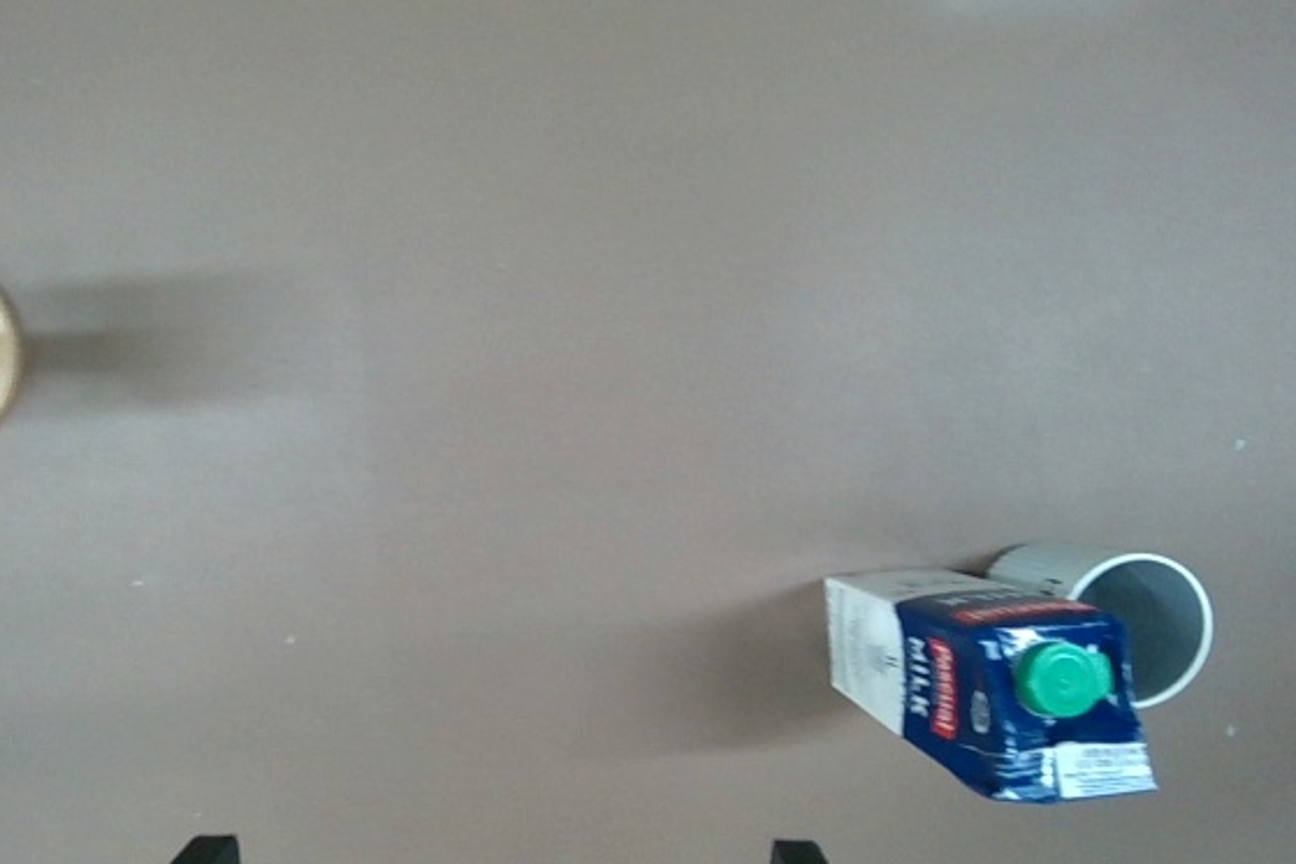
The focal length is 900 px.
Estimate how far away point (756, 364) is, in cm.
54.7
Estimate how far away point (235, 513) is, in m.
0.55
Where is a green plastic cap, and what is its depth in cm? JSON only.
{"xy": [1060, 677], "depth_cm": 36.4}
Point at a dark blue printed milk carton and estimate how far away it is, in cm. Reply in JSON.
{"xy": [1005, 682], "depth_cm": 37.1}
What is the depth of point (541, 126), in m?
0.53
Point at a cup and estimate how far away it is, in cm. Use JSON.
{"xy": [1160, 601], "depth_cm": 50.0}
